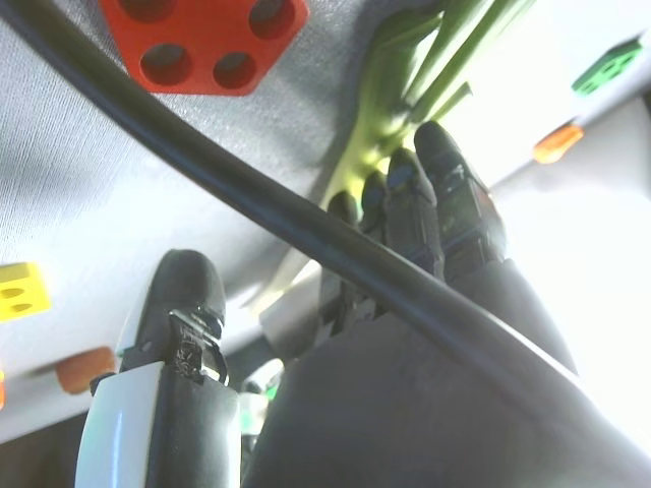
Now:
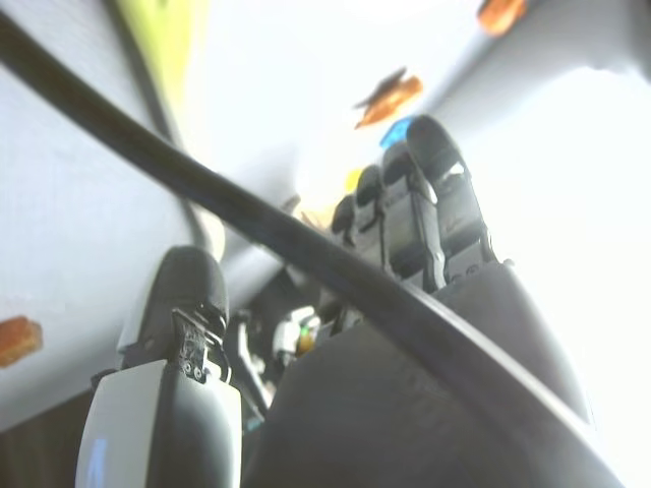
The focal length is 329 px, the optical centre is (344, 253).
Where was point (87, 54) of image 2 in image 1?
[302, 181]
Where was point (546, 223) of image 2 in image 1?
[557, 315]
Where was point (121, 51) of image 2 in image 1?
[321, 178]
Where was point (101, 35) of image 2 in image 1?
[318, 170]
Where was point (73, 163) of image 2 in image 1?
[237, 240]
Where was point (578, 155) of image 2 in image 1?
[592, 264]
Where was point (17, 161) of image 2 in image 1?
[206, 239]
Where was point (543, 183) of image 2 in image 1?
[559, 282]
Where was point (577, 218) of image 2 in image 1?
[585, 316]
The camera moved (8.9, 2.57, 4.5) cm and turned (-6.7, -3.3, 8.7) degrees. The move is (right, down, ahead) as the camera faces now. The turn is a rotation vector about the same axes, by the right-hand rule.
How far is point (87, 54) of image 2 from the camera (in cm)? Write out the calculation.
Match in image 1: (302, 181)
Lens distortion: small
With the camera's turn undone = (302, 181) rotated by (6.7, 3.3, -8.7) degrees = (306, 146)
Shift in x = 306 - 87 = 219 px
Pixels from centre = 306 - 344 = -38 px
Depth = (focal length * move right - pixels from centre * move ahead) / shift = (329 * 8.9 - (-38) * 4.5) / 219 = (2928.1 - (-171)) / 219 = 3099.1 / 219 = 14.2 cm
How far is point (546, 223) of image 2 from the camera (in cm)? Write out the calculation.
Match in image 1: (557, 315)
Lens distortion: small
With the camera's turn undone = (557, 315) rotated by (6.7, 3.3, -8.7) degrees = (587, 242)
Shift in x = 587 - 546 = 41 px
Pixels from centre = 587 - 344 = 243 px
Depth = (focal length * move right - pixels from centre * move ahead) / shift = (329 * 8.9 - 243 * 4.5) / 41 = (2928.1 - 1093.5) / 41 = 1834.6 / 41 = 44.7 cm
